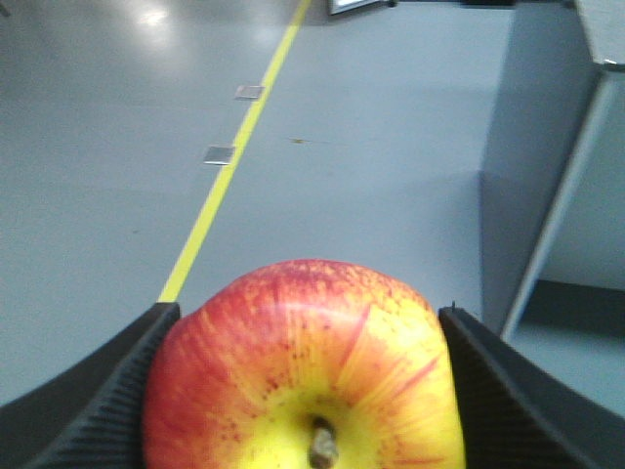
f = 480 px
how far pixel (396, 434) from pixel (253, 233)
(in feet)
5.2
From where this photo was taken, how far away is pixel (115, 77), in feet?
8.3
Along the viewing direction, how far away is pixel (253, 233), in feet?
5.7
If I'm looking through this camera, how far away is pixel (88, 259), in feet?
5.6
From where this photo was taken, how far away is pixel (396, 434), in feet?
0.5
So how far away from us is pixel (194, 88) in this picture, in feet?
7.9
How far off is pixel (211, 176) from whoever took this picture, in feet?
6.4
